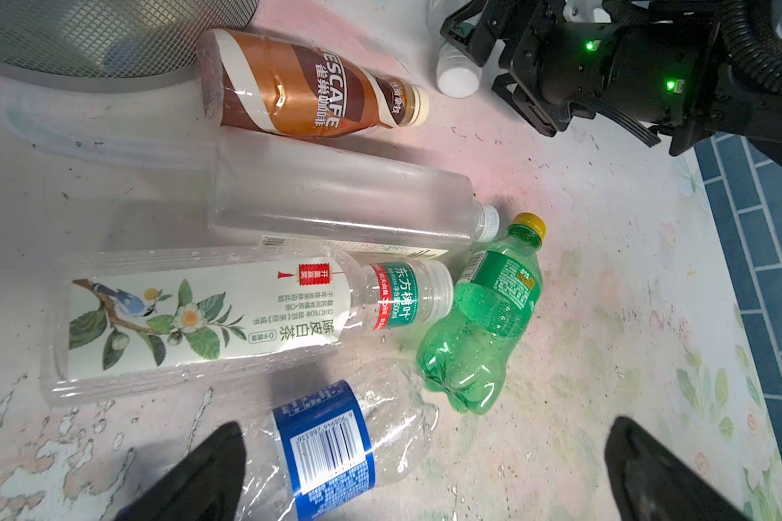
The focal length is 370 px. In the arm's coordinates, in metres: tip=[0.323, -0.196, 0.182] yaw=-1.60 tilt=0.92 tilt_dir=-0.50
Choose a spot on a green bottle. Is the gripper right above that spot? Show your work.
Green bottle: pixel (465, 348)
Where the gripper would land: (278, 388)
Gap right in the picture ~ 0.105 m
Gap up in the picture ~ 0.022 m
Picture right, in the arm's axes = (cos(yaw), sin(yaw)) = (cos(-1.60), sin(-1.60)) = (-0.029, -1.000)
Picture up, in the arm's axes = (-sin(yaw), cos(yaw)) = (1.000, -0.029)
Move = gap right * picture right + gap up * picture up = 0.105 * (-0.029, -1.000) + 0.022 * (1.000, -0.029) = (0.019, -0.106) m
Goal = tip + move = (0.323, -0.196) + (0.019, -0.106) = (0.342, -0.302) m
Length of the move = sqrt(0.019**2 + (-0.106)**2) = 0.108 m
Lined up (within 0.02 m)? 0.108 >= 0.02, so no
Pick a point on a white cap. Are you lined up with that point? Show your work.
White cap: pixel (458, 73)
Where the gripper would land: (278, 388)
Gap right in the picture ~ 0.122 m
Gap up in the picture ~ 0.249 m
Picture right, in the arm's axes = (cos(yaw), sin(yaw)) = (cos(-1.60), sin(-1.60)) = (-0.029, -1.000)
Picture up, in the arm's axes = (-sin(yaw), cos(yaw)) = (1.000, -0.029)
Move = gap right * picture right + gap up * picture up = 0.122 * (-0.029, -1.000) + 0.249 * (1.000, -0.029) = (0.245, -0.129) m
Goal = tip + move = (0.323, -0.196) + (0.245, -0.129) = (0.568, -0.325) m
Length of the move = sqrt(0.245**2 + (-0.129)**2) = 0.277 m
Lined up (within 0.02 m)? 0.277 >= 0.02, so no
